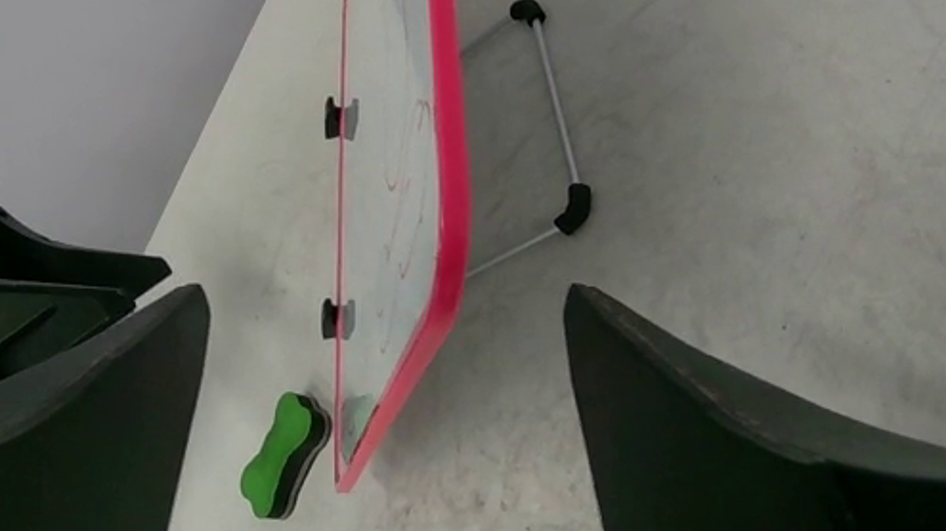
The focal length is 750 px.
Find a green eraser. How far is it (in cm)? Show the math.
Position in the image: (270, 482)
Edge pixels: (256, 514), (312, 401)
Span in pixels = sqrt((312 - 256)**2 + (514 - 401)**2) = 126 px
Actual span ~ 7.5 cm
Distance = focal length * actual span / span in pixels = 750 * 7.5 / 126 = 44.6 cm
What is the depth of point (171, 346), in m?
0.125
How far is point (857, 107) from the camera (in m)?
0.283
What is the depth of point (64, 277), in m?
0.448
